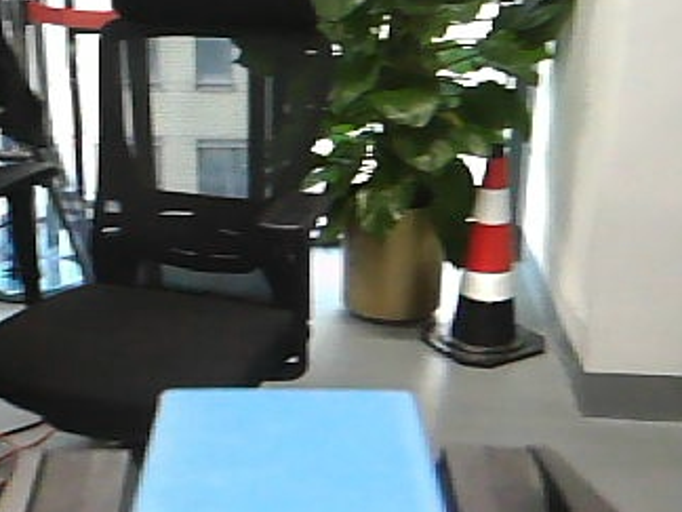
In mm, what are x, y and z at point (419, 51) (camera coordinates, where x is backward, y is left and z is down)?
(-2536, -192, -500)

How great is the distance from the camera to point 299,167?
195.2 centimetres

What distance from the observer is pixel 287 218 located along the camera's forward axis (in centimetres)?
164.8

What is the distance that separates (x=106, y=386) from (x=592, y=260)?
3.718 ft

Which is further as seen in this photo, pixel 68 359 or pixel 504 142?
pixel 504 142

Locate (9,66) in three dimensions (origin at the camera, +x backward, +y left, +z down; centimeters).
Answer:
(-200.3, 65.3, -37.4)

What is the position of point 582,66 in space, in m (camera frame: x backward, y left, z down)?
(-2.443, -0.559, -0.442)

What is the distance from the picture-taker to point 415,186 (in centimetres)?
259.7

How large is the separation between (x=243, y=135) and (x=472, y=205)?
788 mm

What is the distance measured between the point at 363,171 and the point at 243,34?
0.775m

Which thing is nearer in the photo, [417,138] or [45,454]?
[45,454]

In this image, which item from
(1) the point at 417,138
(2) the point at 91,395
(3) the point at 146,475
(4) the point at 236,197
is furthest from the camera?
(1) the point at 417,138

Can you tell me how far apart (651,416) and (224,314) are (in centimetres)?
102.6

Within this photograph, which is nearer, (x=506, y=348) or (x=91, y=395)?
(x=91, y=395)

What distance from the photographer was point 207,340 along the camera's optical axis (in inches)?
70.03

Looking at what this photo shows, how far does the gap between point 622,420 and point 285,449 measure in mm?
2354

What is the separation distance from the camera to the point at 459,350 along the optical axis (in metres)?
2.609

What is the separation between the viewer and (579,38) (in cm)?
248.1

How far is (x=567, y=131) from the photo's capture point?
101.07 inches

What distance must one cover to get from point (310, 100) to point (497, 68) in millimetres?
833

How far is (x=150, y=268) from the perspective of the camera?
207.9cm

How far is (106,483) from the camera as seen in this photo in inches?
4.11

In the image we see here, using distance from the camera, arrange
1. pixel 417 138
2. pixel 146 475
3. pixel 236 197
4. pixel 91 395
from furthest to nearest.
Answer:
1. pixel 417 138
2. pixel 236 197
3. pixel 91 395
4. pixel 146 475
